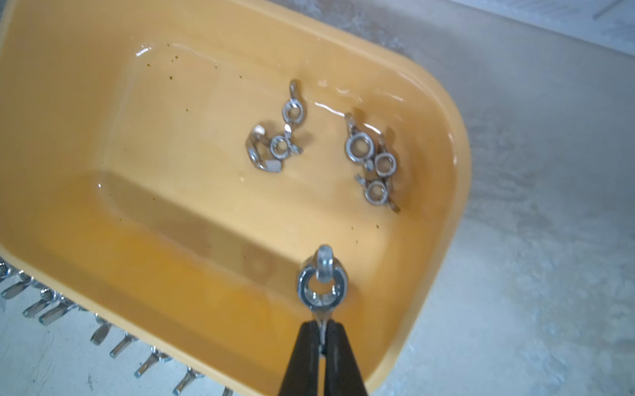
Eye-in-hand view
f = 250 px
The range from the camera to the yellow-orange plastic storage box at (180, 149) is 19.1 cm.
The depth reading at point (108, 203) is 19.8 cm.
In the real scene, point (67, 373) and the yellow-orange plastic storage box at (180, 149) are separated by 20.9 cm, point to point.
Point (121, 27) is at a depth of 17.3 cm.
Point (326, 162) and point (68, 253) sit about 16.7 cm from each other.
